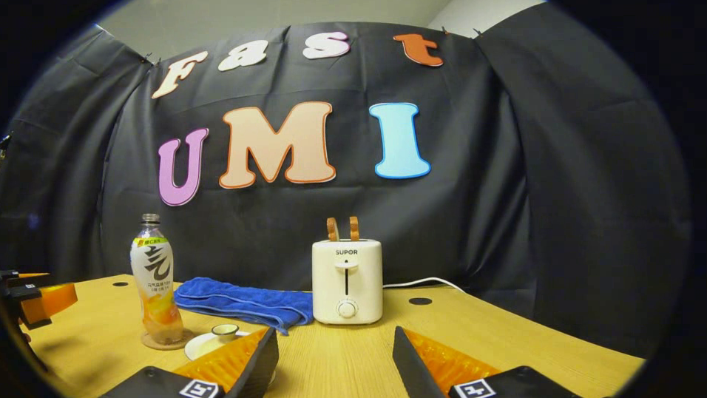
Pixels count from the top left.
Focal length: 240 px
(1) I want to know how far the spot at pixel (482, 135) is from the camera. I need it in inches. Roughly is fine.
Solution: 30 in
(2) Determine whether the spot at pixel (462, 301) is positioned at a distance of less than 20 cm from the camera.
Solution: no
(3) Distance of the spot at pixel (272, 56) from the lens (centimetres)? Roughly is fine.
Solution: 91 cm
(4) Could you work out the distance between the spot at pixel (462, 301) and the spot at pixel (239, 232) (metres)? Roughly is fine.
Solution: 0.75 m
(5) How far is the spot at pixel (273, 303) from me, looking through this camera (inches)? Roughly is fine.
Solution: 17 in
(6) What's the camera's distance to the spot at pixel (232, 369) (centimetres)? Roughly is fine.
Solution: 7 cm
